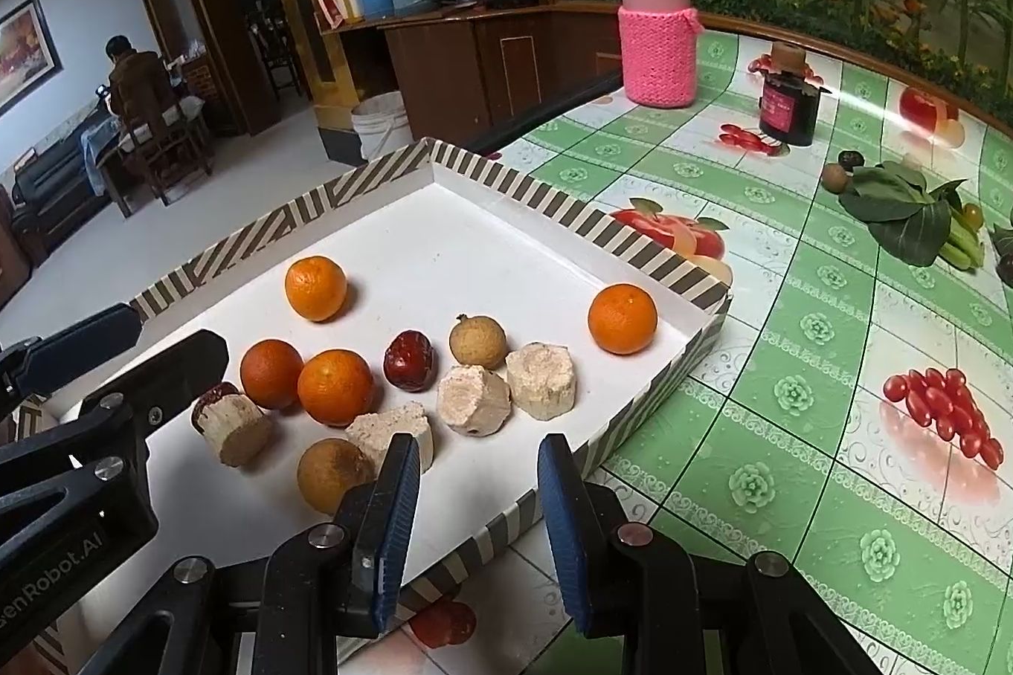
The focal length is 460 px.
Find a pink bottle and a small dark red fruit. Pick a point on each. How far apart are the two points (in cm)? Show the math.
Pink bottle: pixel (659, 24), depth ≈ 32.4 cm
Small dark red fruit: pixel (411, 353), depth ≈ 19.3 cm
Difference across the image ≈ 35.2 cm
Depth difference = 32.4 - 19.3 = 13.1 cm
Straight-line distance = √(difference across the image² + depth difference²) = √(35.2² + 13.1²) = 37.6 cm
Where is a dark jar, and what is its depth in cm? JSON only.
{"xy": [787, 101], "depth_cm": 29.7}
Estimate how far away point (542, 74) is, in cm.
129.7
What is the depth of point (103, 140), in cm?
232.6
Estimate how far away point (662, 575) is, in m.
0.066
